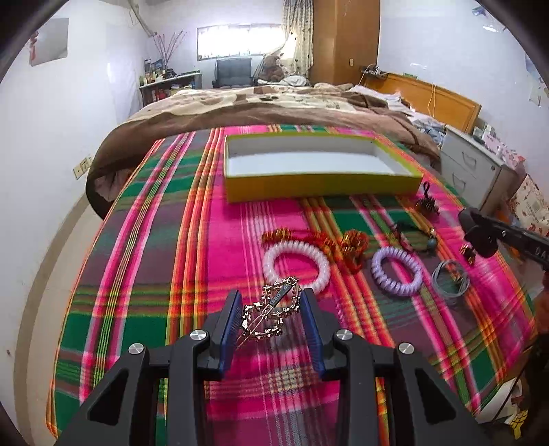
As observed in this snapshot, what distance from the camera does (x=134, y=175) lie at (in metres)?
0.286

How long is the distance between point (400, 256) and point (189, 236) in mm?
203

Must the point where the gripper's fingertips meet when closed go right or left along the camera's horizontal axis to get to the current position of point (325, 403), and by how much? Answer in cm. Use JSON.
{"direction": "right", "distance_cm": 3.2}

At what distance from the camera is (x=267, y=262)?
0.549 feet

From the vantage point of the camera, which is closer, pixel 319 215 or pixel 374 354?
pixel 374 354

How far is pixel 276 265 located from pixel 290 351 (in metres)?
0.072

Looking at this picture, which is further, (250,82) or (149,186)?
(250,82)

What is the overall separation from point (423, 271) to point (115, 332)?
0.276 m

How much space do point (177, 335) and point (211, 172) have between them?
0.222m

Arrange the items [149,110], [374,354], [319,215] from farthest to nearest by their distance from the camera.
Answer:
[149,110]
[319,215]
[374,354]

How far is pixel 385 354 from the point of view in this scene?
2.50 inches

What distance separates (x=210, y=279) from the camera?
0.160 m

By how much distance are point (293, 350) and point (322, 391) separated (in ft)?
0.113

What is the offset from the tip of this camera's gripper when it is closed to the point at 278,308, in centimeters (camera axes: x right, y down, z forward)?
(0.5, 1.0, 0.2)

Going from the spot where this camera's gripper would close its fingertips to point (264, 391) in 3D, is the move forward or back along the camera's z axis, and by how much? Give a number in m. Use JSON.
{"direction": "back", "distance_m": 0.028}

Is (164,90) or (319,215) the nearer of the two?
(319,215)

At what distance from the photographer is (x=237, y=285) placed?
158 millimetres

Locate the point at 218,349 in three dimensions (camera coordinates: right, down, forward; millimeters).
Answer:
(-20, 40, 68)

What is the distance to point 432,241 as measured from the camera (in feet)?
0.600

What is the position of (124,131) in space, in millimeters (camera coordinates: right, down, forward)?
(-584, -429, 597)

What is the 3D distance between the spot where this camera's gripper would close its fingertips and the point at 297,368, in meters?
0.051

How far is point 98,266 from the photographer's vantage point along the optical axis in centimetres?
15.6

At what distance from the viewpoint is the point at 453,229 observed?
8.43 inches

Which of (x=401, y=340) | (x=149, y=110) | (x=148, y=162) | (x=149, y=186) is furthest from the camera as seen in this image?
(x=149, y=110)

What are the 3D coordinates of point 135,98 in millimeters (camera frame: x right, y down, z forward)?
(-1555, -1612, 1616)

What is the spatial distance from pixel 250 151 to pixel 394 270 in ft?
0.904

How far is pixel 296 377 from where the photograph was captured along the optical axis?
0.361 ft
